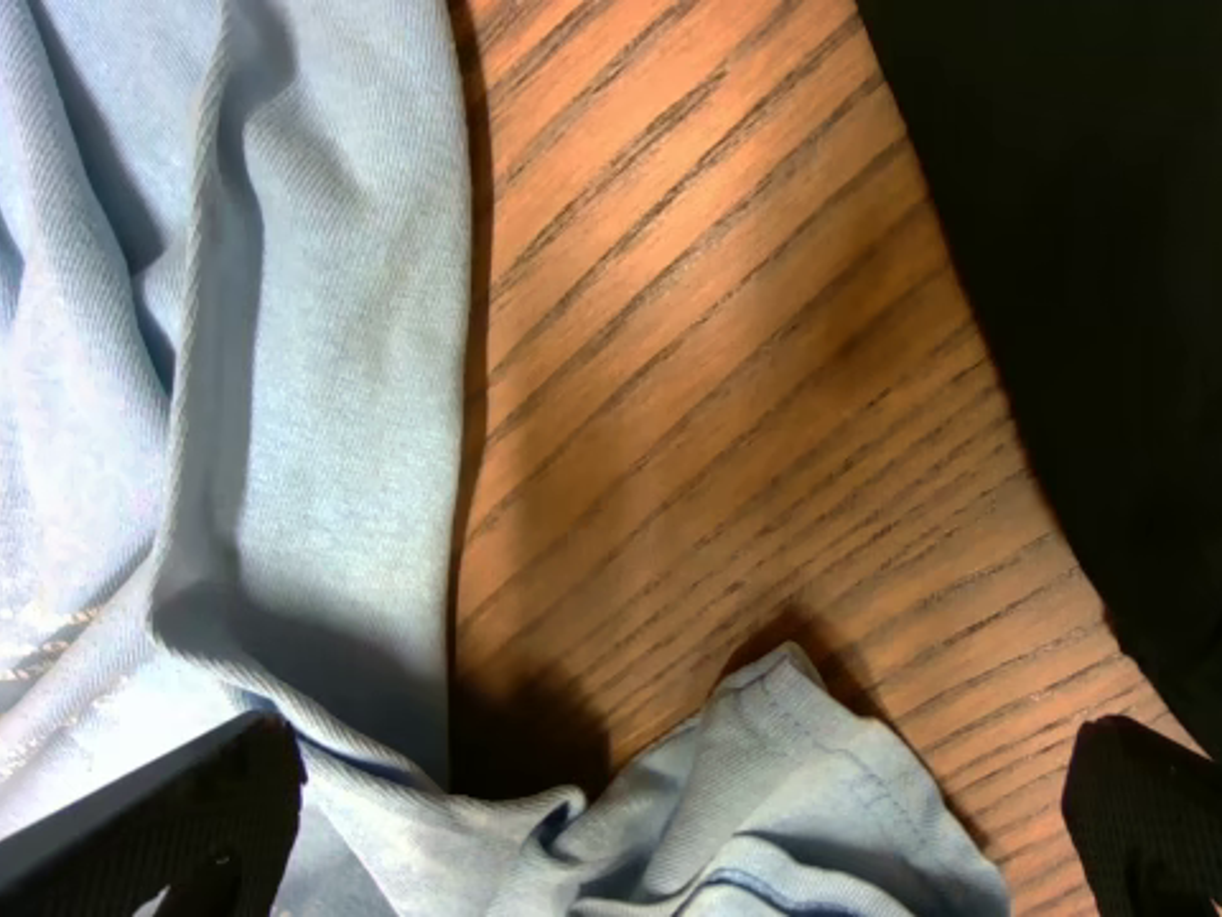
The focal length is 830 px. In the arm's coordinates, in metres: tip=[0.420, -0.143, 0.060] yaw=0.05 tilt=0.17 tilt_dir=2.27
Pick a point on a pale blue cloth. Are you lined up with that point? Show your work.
Pale blue cloth: at (171, 169)
Spot straight below the gripper: (719, 538)
Error right in the image ≈ -0.101 m
Error up in the image ≈ 0.067 m
Image right, in the arm's axes = (cos(yaw), sin(yaw)) = (cos(0.05), sin(0.05)) = (0.999, 0.050)
Image up, in the arm's axes = (-sin(yaw), cos(yaw)) = (-0.050, 0.999)
Move = error right · image right + error up · image up = -0.101 · (0.999, 0.050) + 0.067 · (-0.050, 0.999) = (-0.104, 0.062) m
Goal = tip + move = (0.420, -0.143) + (-0.104, 0.062) = (0.316, -0.081) m
Length of the move = √((-0.104)² + 0.062²) = 0.121 m
Lined up (within 0.02 m)? 0.121 ≥ 0.02, so no
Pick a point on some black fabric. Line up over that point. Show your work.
Black fabric: at (1213, 164)
Spot straight below the gripper: (719, 538)
Error right in the image ≈ 0.075 m
Error up in the image ≈ 0.067 m
Image right, in the arm's axes = (cos(yaw), sin(yaw)) = (cos(0.05), sin(0.05)) = (0.999, 0.050)
Image up, in the arm's axes = (-sin(yaw), cos(yaw)) = (-0.050, 0.999)
Move = error right · image right + error up · image up = 0.075 · (0.999, 0.050) + 0.067 · (-0.050, 0.999) = (0.072, 0.071) m
Goal = tip + move = (0.420, -0.143) + (0.072, 0.071) = (0.492, -0.072) m
Length of the move = √(0.072² + 0.071²) = 0.101 m
Already lined up (within 0.02 m)? 0.101 ≥ 0.02, so no
